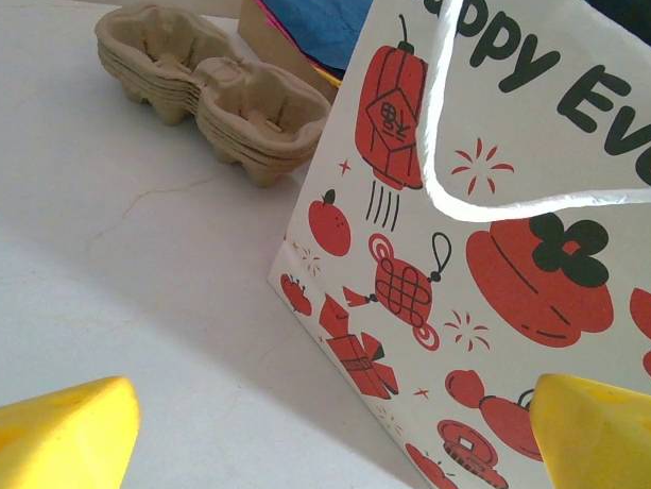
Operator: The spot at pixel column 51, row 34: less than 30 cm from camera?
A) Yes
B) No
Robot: B
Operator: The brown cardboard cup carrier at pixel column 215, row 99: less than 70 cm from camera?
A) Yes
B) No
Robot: A
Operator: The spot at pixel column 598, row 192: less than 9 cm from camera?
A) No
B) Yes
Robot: A
